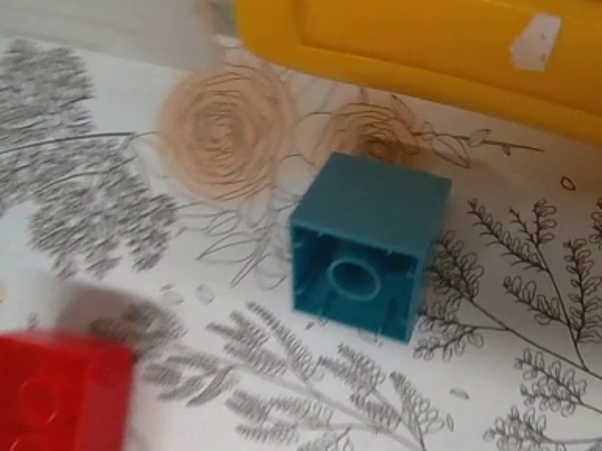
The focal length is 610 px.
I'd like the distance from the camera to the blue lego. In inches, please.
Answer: 5.6 inches
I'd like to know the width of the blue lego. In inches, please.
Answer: 1.3 inches
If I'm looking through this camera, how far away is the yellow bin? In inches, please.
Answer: 4.6 inches
